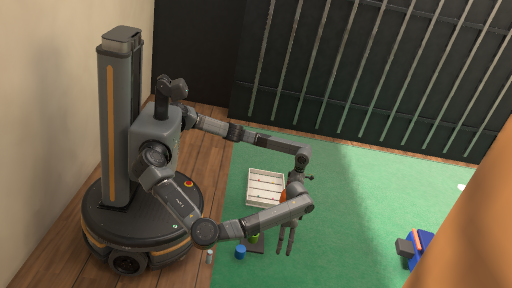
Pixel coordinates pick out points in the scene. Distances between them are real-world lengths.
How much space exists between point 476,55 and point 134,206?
9.495 ft

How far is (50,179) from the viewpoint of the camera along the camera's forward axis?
5.708ft

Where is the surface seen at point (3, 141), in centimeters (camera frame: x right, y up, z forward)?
(-95.4, 0.9, 132.6)

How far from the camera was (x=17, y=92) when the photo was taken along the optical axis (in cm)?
135.6

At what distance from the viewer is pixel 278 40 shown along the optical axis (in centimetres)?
289.6

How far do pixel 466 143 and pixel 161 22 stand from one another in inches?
119.03

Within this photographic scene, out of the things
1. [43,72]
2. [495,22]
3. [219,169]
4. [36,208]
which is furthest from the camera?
[495,22]

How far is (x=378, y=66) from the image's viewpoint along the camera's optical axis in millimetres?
2982

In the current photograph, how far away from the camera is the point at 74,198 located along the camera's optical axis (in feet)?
6.694

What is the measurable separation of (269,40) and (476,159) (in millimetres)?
2333

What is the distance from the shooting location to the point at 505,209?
0.098 metres

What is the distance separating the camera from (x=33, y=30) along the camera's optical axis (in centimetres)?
138.5

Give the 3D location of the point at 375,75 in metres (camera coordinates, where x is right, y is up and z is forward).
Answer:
(1.029, 0.590, 3.023)

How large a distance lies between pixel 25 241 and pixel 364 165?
8.018ft

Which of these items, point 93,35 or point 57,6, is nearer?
point 57,6

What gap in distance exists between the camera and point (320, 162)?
290.9 cm

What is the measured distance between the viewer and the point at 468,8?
268.8 centimetres

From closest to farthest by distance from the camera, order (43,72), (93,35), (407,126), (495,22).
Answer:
1. (43,72)
2. (93,35)
3. (495,22)
4. (407,126)

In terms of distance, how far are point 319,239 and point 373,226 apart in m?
0.447

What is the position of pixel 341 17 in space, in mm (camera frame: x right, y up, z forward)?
(680, 1005, 2789)

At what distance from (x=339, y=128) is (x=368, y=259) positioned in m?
1.437

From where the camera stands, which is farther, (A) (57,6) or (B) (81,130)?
(B) (81,130)

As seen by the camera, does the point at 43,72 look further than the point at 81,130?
No
